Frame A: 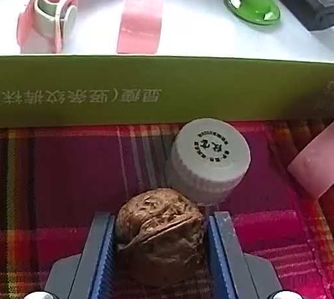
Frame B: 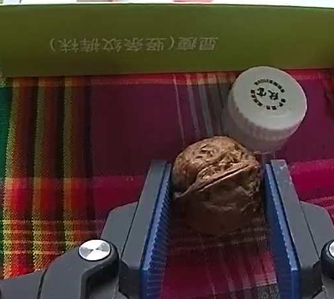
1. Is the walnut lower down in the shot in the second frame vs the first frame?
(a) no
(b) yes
a
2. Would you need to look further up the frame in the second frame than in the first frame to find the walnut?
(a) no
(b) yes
b
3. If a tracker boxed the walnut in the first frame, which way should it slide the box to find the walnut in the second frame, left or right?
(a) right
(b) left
a
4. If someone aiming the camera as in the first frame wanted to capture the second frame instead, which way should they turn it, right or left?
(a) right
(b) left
b
